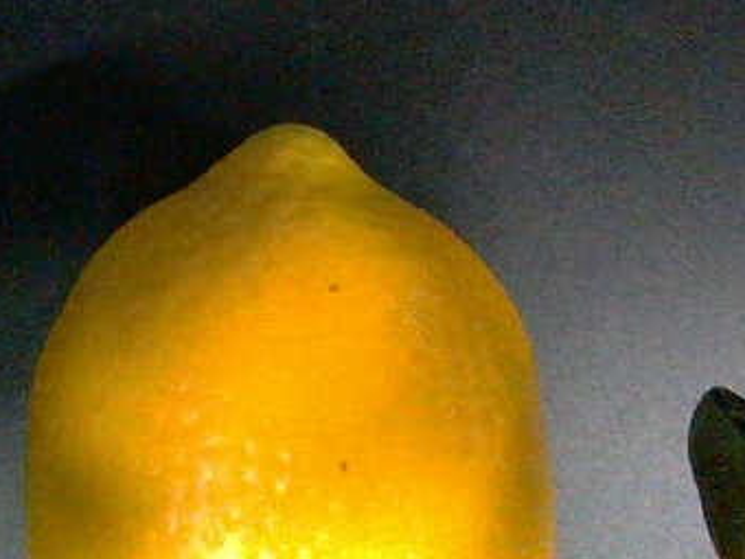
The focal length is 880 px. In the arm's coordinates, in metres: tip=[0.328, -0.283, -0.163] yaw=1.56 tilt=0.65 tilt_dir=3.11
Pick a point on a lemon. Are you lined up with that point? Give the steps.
Lemon: at (294, 452)
Spot straight below the gripper: (327, 414)
Offset right in the picture ~ -0.005 m
Offset up in the picture ~ -0.002 m
Picture right, in the arm's axes = (cos(yaw), sin(yaw)) = (cos(1.56), sin(1.56)) = (0.011, 1.000)
Picture up, in the arm's axes = (-sin(yaw), cos(yaw)) = (-1.000, 0.011)
Move = offset right * picture right + offset up * picture up = -0.005 * (0.011, 1.000) + (-0.002) * (-1.000, 0.011) = (0.002, -0.005) m
Target = tip + move = (0.328, -0.283) + (0.002, -0.005) = (0.330, -0.288) m
Distance to move = sqrt(0.002**2 + (-0.005)**2) = 0.005 m
Lined up (within 0.02 m)? 0.005 < 0.02, so yes
